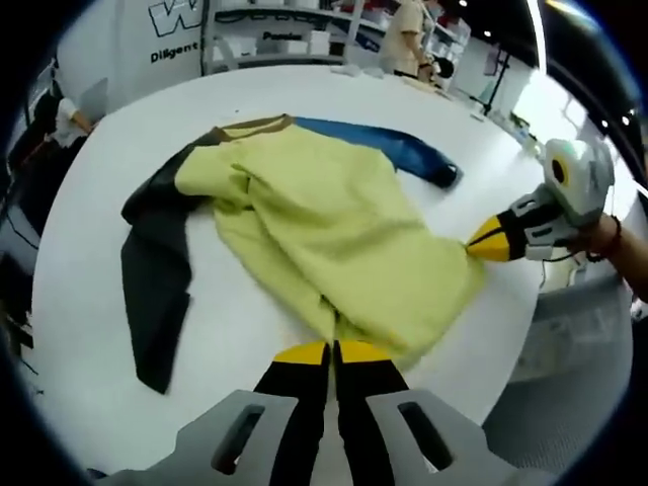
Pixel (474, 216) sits 26.7 cm from the camera.
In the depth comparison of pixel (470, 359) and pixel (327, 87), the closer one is pixel (470, 359).
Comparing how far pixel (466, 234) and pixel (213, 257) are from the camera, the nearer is pixel (213, 257).
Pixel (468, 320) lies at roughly 16.8 cm from the camera.
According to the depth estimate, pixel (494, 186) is 35.3 cm from the camera.
